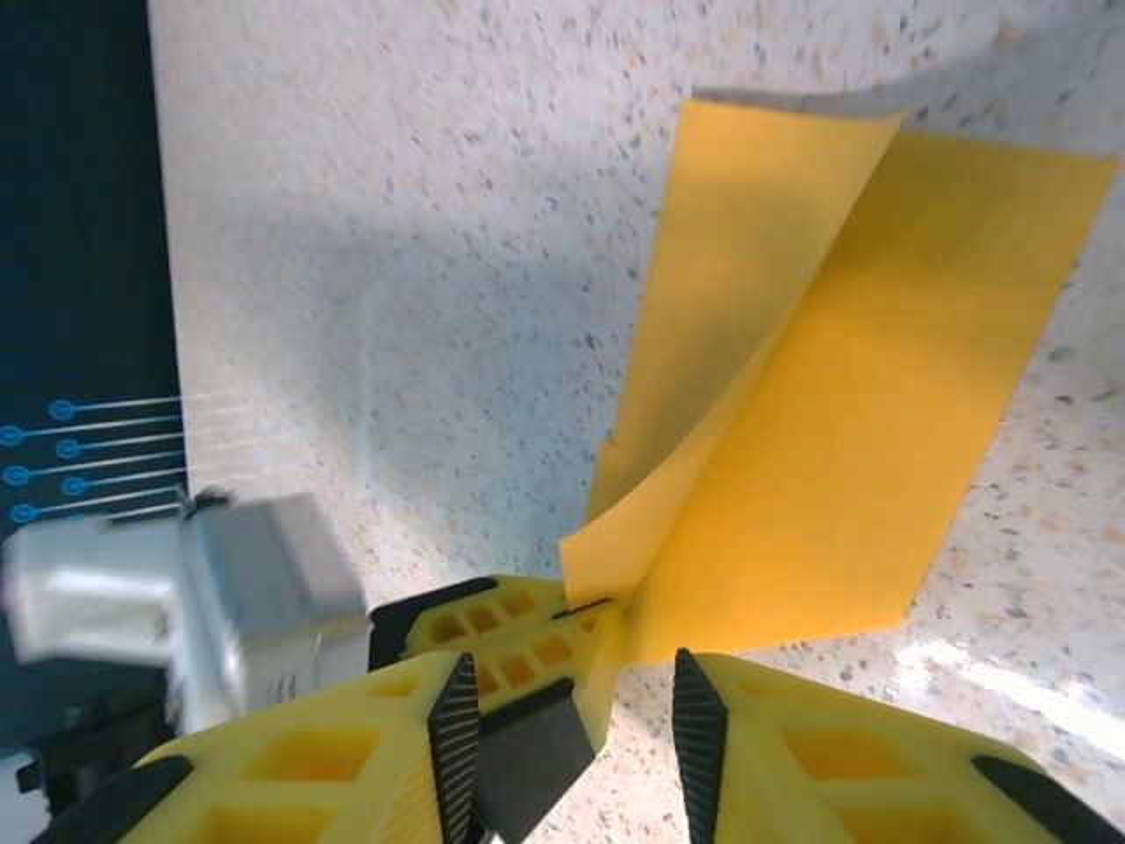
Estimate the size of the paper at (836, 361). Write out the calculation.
Physical size ≈ 12.5 cm
Endpoints: (756, 645), (901, 134)
Size in the image = √((901 − 756)² + (645 − 134)²) = 531 px
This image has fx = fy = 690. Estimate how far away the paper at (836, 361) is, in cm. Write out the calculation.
Depth = focal length × physical size ÷ size in the image = 690 × 12.5 ÷ 531 = 16.2 cm
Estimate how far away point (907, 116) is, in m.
0.14
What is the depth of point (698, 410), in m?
0.18
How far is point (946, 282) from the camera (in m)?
0.13
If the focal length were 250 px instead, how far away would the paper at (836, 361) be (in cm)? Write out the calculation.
Depth = focal length × physical size ÷ size in the image = 250 × 12.5 ÷ 531 = 5.9 cm
